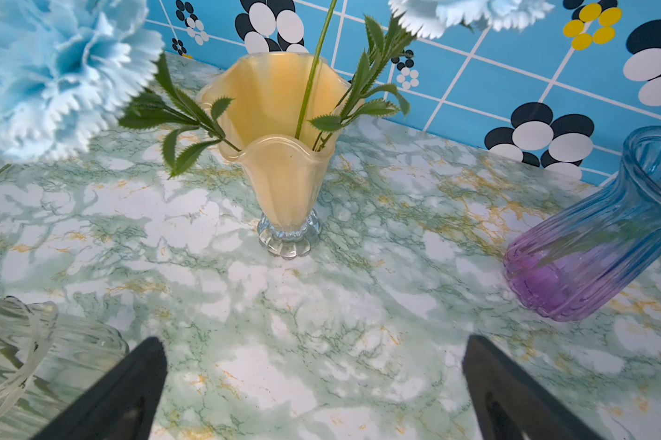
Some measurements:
Suppose each object is pasted where the other one was. Is the blue-purple vase at (617,237) now to the right or left of the yellow vase at (280,174)? Left.
For a person standing opposite the camera and facing it, which side of the blue-purple vase at (617,237) is the yellow vase at (280,174) on from their point of view, left or right? Right.
